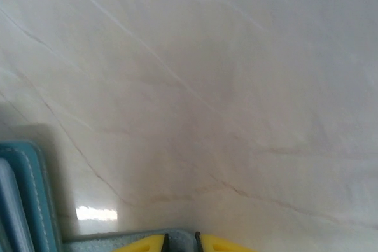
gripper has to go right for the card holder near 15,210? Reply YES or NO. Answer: NO
